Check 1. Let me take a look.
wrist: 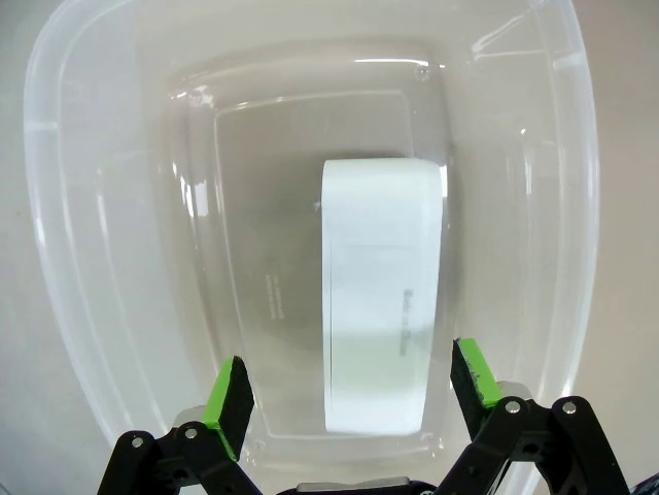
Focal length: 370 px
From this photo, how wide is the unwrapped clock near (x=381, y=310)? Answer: about 0.046 metres
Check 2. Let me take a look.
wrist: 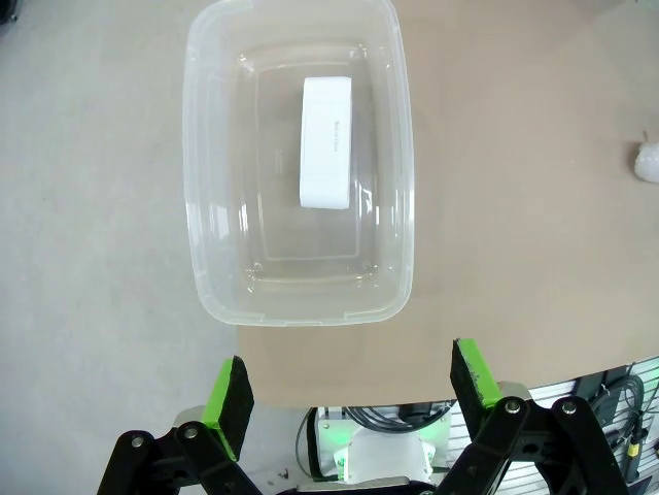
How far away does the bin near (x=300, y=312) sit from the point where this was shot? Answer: about 0.365 metres
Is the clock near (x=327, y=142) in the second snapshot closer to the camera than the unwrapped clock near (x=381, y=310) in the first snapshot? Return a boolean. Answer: false
